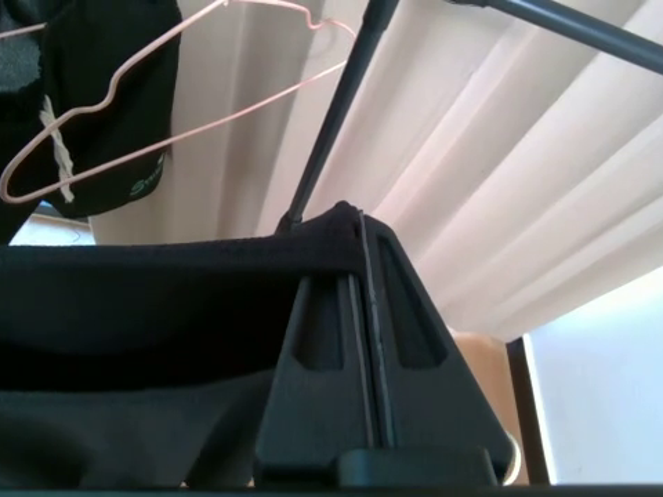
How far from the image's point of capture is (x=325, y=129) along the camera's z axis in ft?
1.513

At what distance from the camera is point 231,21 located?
2.228 ft

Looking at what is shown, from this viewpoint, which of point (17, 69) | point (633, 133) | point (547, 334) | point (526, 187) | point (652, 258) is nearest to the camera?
point (17, 69)

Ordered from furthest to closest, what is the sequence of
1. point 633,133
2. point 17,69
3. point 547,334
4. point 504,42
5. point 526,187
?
point 547,334 > point 526,187 > point 633,133 > point 504,42 > point 17,69

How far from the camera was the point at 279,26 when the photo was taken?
663mm

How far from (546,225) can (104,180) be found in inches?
35.47

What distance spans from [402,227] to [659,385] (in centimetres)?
72.7

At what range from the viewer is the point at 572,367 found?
1323 millimetres

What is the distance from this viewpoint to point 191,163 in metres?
0.892

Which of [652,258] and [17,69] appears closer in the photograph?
[17,69]

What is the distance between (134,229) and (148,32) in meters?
0.687

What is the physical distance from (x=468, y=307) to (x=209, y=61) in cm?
106.2

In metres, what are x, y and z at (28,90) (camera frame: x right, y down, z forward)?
(-0.326, -0.170, 0.465)

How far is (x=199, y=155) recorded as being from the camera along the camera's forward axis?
0.895 metres

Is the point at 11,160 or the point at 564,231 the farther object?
the point at 564,231

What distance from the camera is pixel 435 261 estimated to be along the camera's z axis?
115.8 cm

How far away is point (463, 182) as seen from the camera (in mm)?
898

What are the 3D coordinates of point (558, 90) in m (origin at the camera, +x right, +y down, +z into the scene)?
(0.355, -0.248, 0.702)

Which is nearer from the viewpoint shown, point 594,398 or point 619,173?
point 619,173

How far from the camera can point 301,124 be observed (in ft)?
2.504

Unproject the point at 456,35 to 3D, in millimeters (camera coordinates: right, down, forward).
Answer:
(179, -308, 643)

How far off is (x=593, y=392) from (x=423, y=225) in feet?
2.348

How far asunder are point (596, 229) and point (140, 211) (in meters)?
1.062
